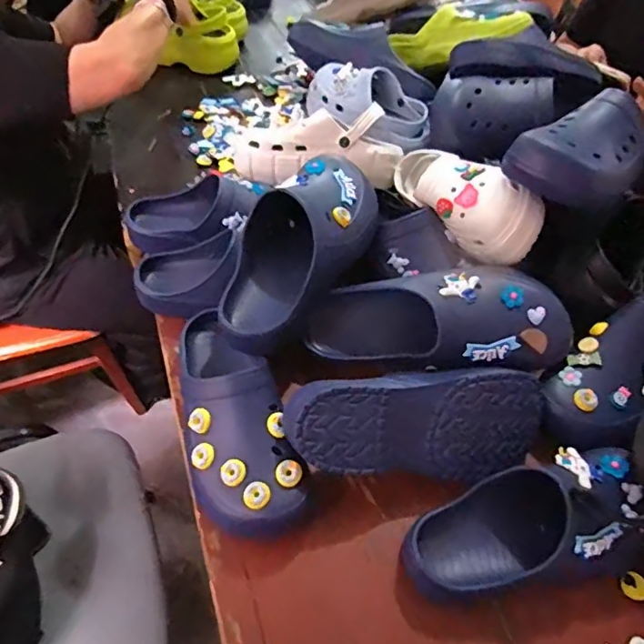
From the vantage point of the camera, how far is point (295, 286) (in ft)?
1.871

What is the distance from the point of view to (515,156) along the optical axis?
0.606 m

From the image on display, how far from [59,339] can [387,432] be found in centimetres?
99.6

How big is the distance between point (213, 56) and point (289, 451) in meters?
0.878

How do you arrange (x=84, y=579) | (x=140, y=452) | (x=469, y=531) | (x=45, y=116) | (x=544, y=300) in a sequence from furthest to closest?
(x=140, y=452) → (x=45, y=116) → (x=84, y=579) → (x=544, y=300) → (x=469, y=531)

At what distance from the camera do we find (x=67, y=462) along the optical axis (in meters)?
0.964

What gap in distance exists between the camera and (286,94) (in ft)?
3.346

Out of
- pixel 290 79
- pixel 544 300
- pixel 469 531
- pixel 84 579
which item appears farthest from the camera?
pixel 290 79

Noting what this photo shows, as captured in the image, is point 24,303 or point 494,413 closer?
point 494,413

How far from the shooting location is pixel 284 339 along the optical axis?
634 millimetres

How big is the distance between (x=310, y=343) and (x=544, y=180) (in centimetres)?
33.1

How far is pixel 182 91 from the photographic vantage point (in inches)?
40.56

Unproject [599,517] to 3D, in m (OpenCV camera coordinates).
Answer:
(0.257, 0.180, 0.485)

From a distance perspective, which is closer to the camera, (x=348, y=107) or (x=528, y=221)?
(x=528, y=221)

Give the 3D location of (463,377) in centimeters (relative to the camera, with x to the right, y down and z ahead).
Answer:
(14.2, 5.5, 52.8)

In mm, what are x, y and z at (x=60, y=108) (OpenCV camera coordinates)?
(-466, -380, 937)

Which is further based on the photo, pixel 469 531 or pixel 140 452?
pixel 140 452

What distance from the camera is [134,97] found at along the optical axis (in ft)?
3.112

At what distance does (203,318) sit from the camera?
65.2 centimetres

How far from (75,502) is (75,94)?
27.27 inches

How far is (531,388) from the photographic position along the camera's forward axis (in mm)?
549

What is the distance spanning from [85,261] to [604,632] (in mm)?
1099

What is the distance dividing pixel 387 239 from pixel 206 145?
1.390 feet
